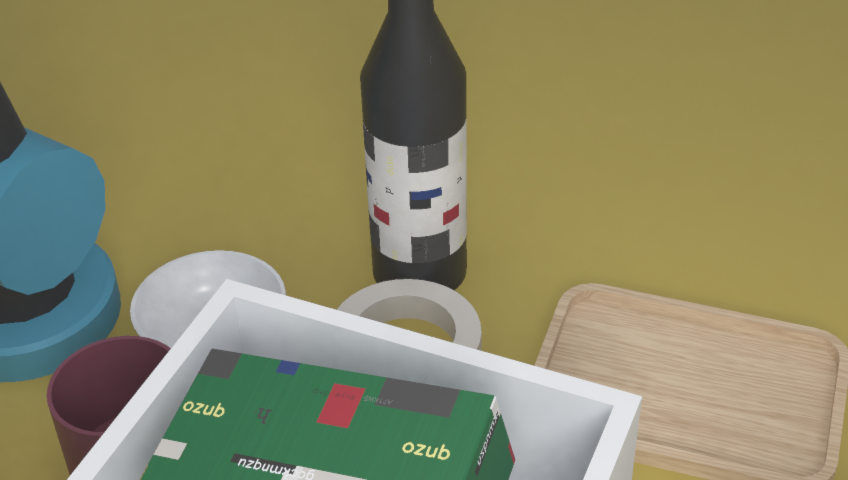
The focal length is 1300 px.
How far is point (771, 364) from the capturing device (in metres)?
0.957

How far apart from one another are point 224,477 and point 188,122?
61.1 centimetres

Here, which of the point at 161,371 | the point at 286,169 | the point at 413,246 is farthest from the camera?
the point at 286,169

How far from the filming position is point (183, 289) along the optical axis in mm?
1021

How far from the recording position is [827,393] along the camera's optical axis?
93.4cm

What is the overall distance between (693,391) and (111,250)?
484 millimetres

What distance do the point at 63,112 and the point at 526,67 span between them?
445 millimetres

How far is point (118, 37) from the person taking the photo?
4.370 feet

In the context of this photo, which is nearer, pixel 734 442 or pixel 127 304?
pixel 734 442

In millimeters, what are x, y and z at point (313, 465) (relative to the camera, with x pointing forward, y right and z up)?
(653, -55, -113)

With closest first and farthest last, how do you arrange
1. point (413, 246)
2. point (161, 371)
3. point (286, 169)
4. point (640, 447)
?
point (161, 371)
point (640, 447)
point (413, 246)
point (286, 169)

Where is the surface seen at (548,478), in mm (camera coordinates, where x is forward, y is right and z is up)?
(768, 73, -141)

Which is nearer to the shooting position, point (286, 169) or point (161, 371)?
point (161, 371)

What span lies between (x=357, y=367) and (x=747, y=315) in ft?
1.149

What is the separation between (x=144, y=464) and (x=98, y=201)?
0.923 ft

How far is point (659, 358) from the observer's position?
964mm

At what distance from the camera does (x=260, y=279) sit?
1017mm

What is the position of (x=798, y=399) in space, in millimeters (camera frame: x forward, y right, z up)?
(930, 267, -114)

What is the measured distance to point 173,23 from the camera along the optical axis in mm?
1350

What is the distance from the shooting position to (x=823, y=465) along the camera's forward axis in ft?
2.901

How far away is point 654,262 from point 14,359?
49.9cm

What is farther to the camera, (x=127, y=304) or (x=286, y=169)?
(x=286, y=169)

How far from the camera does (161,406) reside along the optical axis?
2.388 feet
